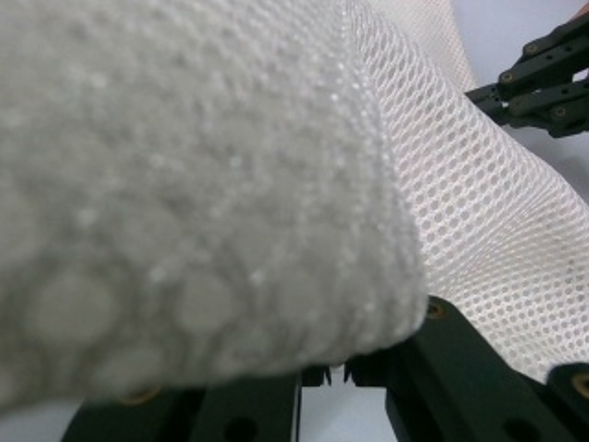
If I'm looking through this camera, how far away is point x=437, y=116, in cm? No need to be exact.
It's about 16 centimetres away.

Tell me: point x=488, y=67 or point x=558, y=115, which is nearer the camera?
Point x=558, y=115 is in front.

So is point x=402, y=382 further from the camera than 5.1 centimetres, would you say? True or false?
True

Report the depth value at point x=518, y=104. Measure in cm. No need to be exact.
It's about 24 centimetres away.

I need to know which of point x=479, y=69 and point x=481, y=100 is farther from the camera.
Point x=479, y=69 lies farther out.

